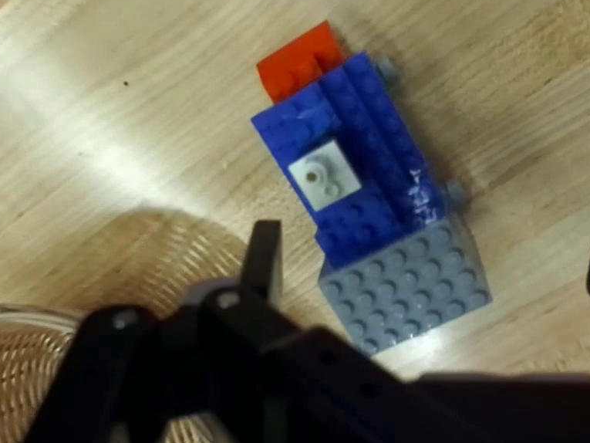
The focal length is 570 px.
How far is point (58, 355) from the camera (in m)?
0.284
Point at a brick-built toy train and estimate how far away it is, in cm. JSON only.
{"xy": [372, 166], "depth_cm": 18.9}
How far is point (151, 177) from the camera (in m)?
0.252
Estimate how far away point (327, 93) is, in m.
0.186
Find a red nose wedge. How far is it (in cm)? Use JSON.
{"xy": [301, 62], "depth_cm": 20.2}
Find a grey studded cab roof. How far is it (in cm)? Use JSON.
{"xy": [407, 286], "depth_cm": 17.8}
